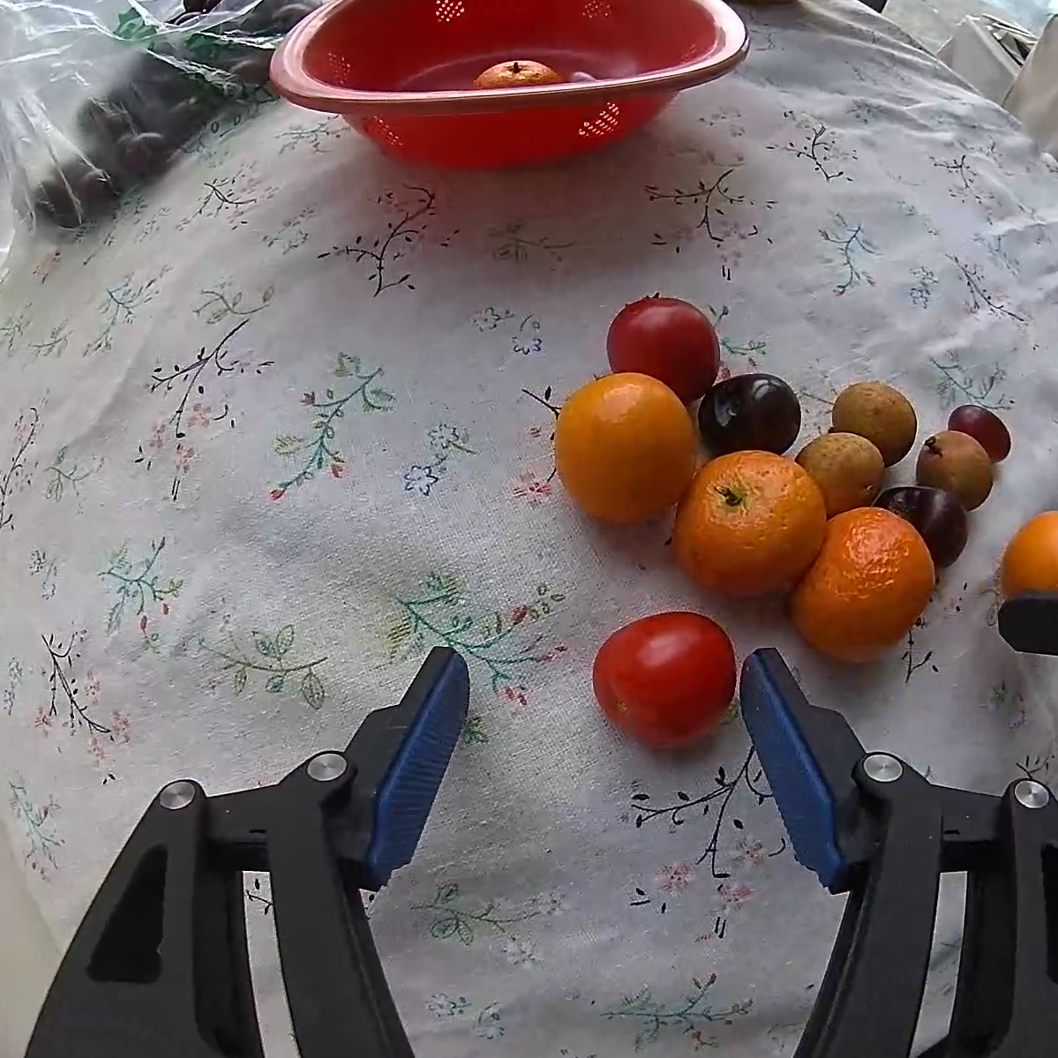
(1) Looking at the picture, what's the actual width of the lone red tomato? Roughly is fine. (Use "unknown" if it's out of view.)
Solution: 0.03 m
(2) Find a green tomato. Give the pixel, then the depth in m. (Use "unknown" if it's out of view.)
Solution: unknown
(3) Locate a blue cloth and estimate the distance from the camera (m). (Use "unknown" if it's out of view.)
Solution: unknown
